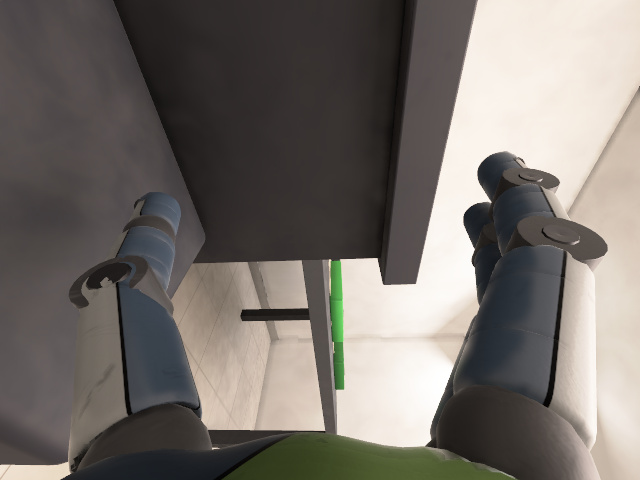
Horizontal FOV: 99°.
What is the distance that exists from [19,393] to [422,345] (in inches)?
135.46

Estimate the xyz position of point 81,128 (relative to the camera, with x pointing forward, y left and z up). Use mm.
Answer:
(135, 117, 55)

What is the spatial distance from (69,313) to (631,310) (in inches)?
101.71

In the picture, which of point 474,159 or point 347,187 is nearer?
point 347,187

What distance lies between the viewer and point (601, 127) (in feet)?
5.72

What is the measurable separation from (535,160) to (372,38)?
2.27m

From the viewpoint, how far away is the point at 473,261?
114 millimetres

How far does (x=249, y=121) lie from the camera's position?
211 mm

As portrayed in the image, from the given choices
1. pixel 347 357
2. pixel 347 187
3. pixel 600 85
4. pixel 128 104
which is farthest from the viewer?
pixel 347 357

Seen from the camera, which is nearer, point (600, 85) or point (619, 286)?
point (600, 85)

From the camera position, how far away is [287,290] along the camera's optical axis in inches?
108.54

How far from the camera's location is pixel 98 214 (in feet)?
0.47

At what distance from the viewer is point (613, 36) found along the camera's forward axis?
1.47 m

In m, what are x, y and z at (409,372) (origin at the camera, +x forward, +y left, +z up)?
(2.871, -0.932, -1.379)

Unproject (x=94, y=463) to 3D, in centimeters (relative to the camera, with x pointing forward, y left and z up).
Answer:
(4.0, 3.3, -3.2)

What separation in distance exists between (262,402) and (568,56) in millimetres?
3477

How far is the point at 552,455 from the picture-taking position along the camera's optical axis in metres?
0.03

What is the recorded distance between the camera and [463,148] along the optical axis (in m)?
1.85

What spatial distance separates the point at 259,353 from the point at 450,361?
2.01 m

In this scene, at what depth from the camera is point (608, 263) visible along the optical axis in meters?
1.82

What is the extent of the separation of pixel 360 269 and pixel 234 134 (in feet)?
7.89

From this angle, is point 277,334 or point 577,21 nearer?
point 577,21

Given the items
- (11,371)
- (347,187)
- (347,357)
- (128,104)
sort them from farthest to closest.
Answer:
(347,357) > (347,187) > (128,104) > (11,371)
